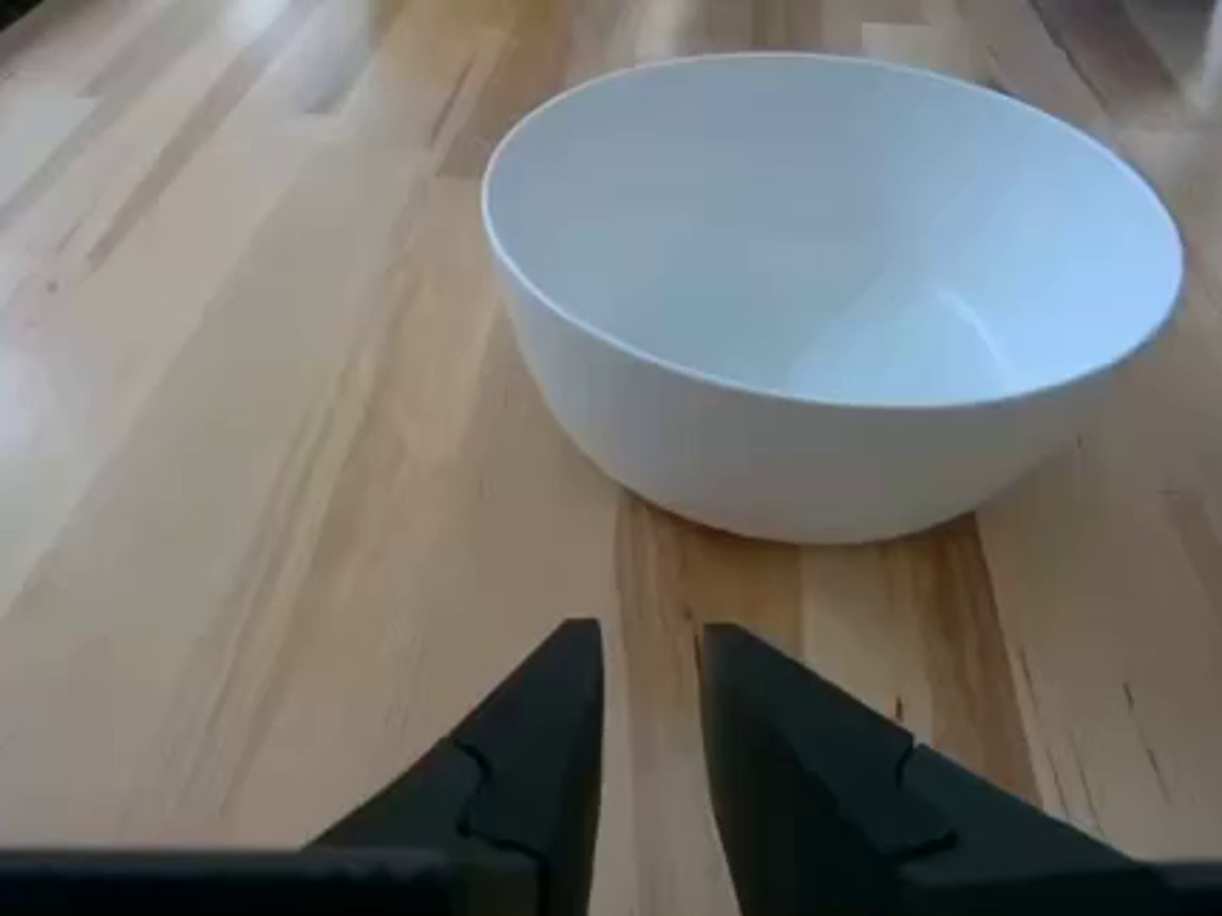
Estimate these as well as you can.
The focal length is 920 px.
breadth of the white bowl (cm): 13.7
